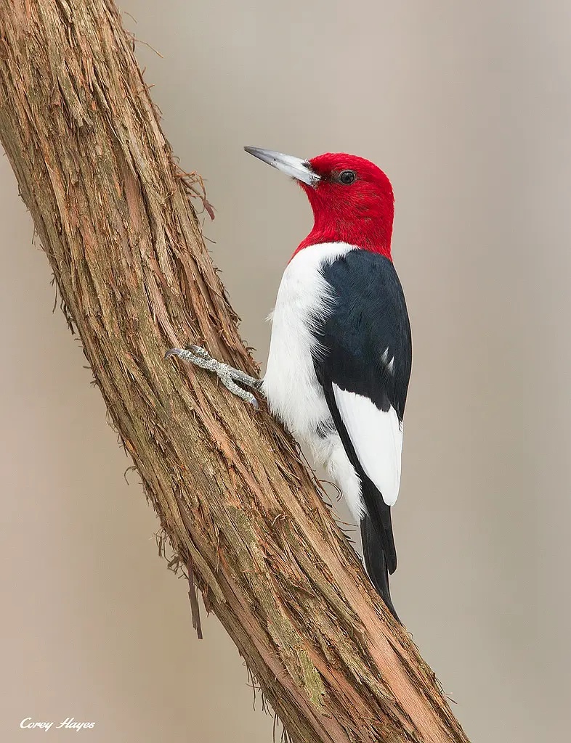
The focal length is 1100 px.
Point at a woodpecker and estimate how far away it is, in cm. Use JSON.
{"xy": [342, 344], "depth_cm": 45.4}
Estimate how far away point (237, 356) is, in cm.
45.0
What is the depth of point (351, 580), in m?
0.42
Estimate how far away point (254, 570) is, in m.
0.41
